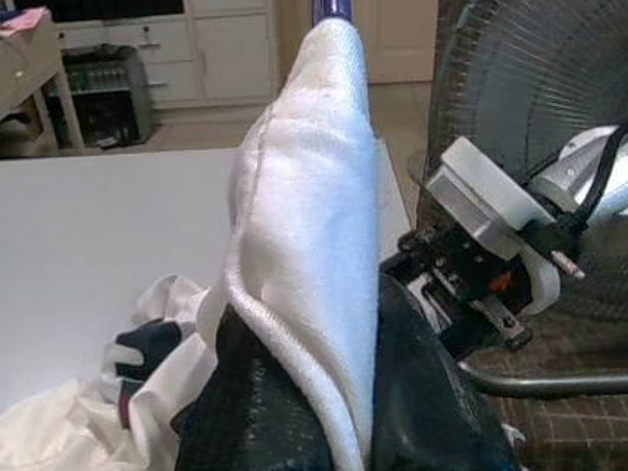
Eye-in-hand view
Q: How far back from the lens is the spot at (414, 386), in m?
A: around 0.063 m
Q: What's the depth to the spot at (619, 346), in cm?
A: around 82.2 cm
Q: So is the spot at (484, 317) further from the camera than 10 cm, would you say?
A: yep
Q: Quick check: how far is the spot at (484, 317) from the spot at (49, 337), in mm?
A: around 309 mm
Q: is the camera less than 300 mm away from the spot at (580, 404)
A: nope
